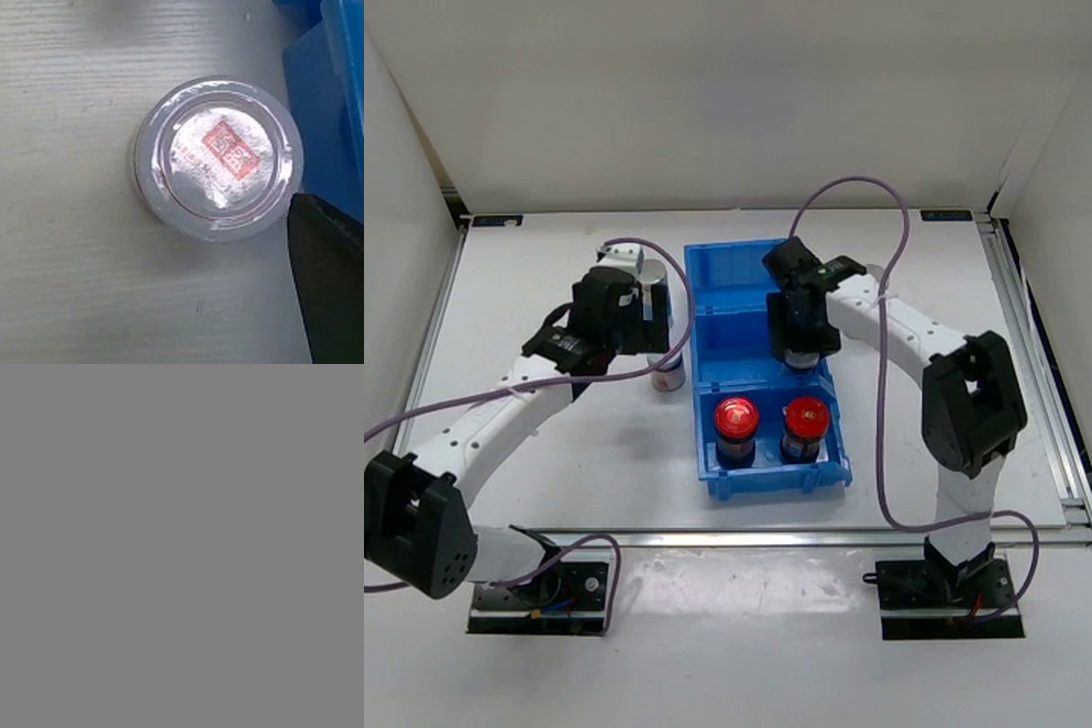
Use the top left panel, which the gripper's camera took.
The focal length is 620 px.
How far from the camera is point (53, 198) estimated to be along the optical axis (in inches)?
12.21

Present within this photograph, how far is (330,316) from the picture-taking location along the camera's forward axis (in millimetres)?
120

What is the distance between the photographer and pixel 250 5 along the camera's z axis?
0.321 meters

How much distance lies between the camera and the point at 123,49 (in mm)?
313

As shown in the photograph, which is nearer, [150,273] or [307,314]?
[307,314]

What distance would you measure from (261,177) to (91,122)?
0.388 feet

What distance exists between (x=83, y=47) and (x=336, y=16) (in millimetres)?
143

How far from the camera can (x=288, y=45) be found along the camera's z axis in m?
0.323

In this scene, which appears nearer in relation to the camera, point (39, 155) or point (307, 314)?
point (307, 314)

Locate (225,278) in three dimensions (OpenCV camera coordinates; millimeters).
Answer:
(22, 49, 321)

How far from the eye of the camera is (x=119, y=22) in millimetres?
312

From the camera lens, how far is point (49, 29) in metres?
0.308

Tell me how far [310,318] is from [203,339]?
0.636 ft

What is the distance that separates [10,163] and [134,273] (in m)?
0.085

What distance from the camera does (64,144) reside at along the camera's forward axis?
12.21 inches

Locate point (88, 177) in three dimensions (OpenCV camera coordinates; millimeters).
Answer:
(-48, -3, 312)

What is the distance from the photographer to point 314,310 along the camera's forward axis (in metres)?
0.131

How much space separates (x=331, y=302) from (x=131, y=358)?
0.215 meters

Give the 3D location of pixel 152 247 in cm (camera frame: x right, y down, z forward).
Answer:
(-1.6, 3.3, 31.6)
